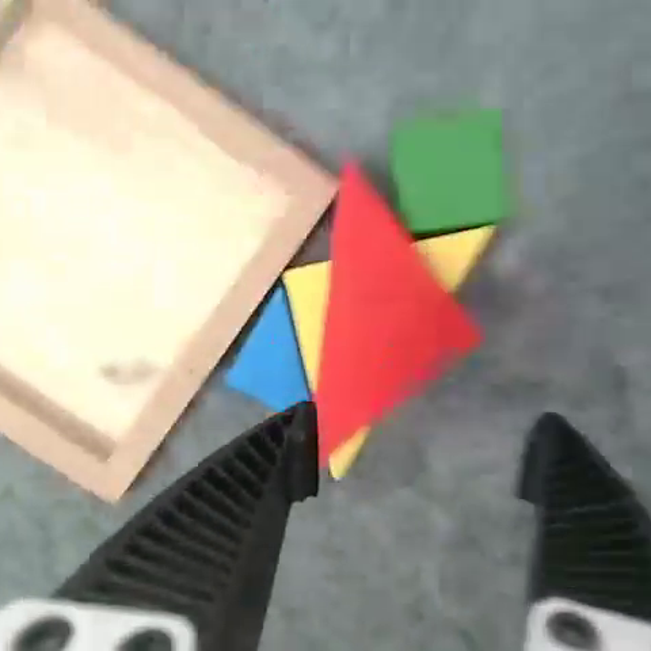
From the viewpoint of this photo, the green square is 8.3 in away.
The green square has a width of 1.6 in.
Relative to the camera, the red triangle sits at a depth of 8.0 in.
